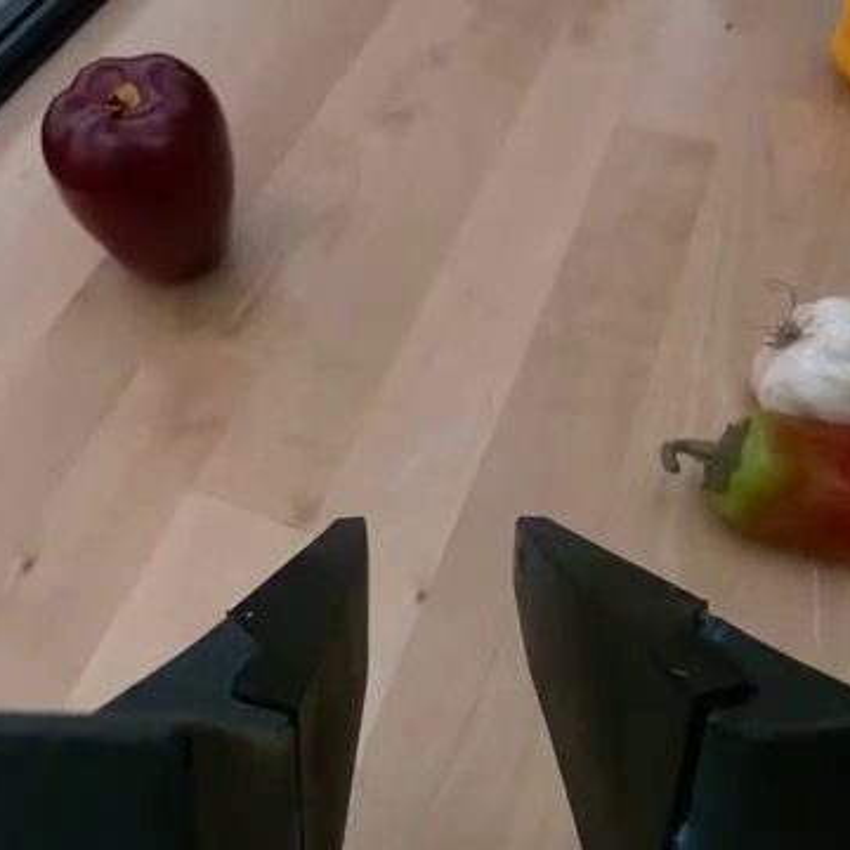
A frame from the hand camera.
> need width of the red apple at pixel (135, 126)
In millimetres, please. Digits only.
64
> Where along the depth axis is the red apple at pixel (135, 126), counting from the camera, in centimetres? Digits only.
26.7
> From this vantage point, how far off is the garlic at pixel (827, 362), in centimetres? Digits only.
24.8
